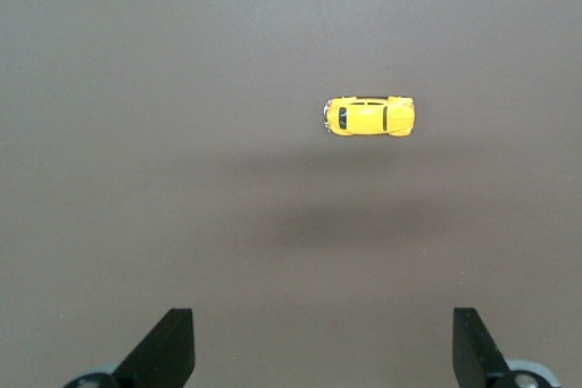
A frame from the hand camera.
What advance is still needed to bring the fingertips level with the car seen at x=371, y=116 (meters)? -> 0.359 meters
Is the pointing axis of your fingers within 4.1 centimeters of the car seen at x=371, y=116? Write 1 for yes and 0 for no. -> 0
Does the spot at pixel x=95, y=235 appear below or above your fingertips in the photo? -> above
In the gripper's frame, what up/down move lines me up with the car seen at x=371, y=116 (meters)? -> up by 0.068 meters
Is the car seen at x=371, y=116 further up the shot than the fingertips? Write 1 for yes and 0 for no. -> 1
